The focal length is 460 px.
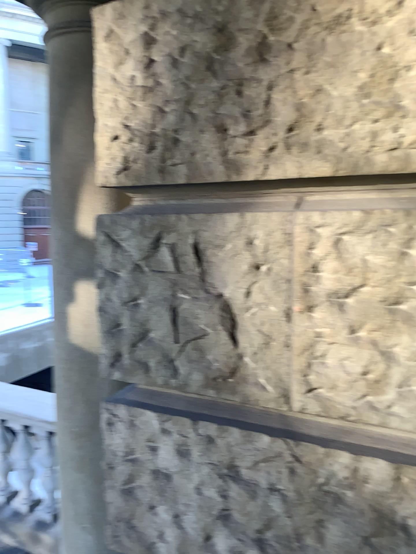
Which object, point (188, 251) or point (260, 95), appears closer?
point (260, 95)

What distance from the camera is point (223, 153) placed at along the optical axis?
104 centimetres

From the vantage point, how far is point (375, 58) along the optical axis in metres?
0.88

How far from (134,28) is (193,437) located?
3.31 ft

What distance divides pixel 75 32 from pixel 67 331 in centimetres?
110

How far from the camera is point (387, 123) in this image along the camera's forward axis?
0.88m

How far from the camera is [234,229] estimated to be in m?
1.04

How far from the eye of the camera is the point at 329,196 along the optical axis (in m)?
0.98

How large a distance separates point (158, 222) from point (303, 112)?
419 millimetres

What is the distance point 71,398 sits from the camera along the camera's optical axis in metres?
1.81

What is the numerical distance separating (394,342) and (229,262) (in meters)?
0.38

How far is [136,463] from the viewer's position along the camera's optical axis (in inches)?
48.6

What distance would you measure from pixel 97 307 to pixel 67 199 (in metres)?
0.68

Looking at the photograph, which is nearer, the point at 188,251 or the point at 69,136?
the point at 188,251

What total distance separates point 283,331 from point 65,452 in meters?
1.26

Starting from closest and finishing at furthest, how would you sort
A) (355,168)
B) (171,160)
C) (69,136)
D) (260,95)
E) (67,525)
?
(355,168)
(260,95)
(171,160)
(69,136)
(67,525)

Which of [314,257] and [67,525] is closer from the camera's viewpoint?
[314,257]

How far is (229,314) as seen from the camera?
3.50 ft

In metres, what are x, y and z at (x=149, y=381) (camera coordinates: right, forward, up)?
(-0.15, 1.19, -0.28)

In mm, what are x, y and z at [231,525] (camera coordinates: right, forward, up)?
(60, 1124, -625)

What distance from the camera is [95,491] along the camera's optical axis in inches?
72.2

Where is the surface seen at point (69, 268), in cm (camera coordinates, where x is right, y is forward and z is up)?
(-53, 177, 1)

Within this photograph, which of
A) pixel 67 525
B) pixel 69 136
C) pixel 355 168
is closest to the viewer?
pixel 355 168
